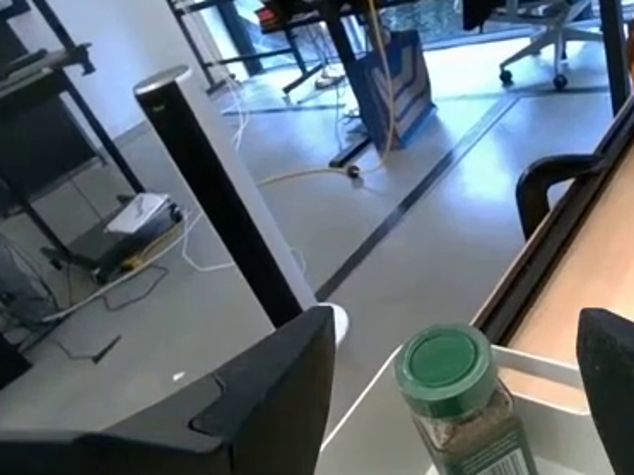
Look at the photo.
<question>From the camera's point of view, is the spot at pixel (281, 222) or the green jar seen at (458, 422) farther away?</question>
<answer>Looks like the spot at pixel (281, 222).</answer>
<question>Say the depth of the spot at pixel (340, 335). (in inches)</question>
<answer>Roughly 71.8 inches from the viewpoint.</answer>
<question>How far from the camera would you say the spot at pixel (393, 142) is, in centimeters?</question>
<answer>Close to 285.6 centimeters.</answer>
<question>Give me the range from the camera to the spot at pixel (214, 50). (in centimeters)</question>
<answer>464.9 centimeters, roughly.</answer>
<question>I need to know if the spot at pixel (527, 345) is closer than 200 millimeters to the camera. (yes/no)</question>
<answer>No</answer>
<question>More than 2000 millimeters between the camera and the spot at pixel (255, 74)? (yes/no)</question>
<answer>Yes</answer>
